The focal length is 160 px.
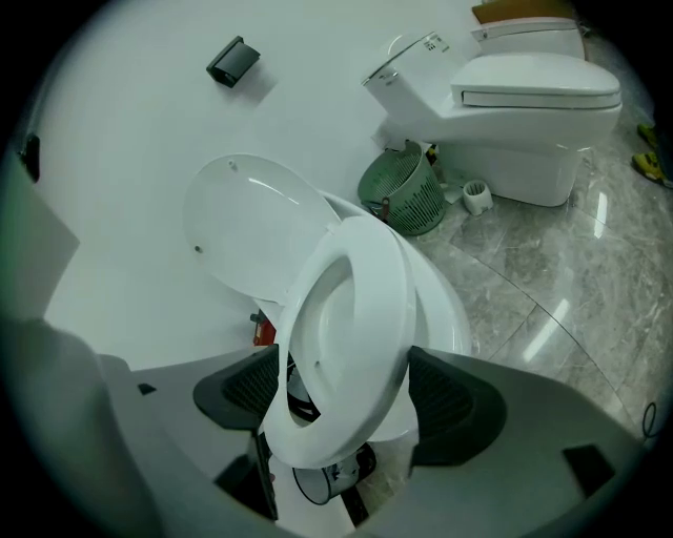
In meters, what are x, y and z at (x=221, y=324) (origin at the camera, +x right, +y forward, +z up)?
(-0.688, 0.774, -0.320)

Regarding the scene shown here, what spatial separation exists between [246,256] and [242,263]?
24mm

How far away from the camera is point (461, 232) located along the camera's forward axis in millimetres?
565

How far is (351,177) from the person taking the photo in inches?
28.60

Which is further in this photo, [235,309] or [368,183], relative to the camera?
[235,309]

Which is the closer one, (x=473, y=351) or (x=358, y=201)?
(x=473, y=351)

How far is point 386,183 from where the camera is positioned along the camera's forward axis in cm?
79.2

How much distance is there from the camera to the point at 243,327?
34.05 inches

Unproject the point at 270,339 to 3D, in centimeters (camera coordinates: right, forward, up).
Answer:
(-28.4, 59.6, -29.2)

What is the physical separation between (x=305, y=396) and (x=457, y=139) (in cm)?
123.5

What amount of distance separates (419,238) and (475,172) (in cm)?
38.5

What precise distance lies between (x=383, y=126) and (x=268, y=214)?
0.727 metres

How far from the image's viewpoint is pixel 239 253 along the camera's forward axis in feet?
1.338

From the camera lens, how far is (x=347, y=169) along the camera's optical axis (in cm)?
70.0

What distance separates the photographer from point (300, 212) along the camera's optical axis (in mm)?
389

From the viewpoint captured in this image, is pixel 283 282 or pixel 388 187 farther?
pixel 388 187

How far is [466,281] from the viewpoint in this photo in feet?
1.627

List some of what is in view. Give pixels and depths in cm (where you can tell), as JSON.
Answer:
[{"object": "lid", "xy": [247, 226], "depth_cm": 38.5}, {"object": "seat", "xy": [384, 306]}]
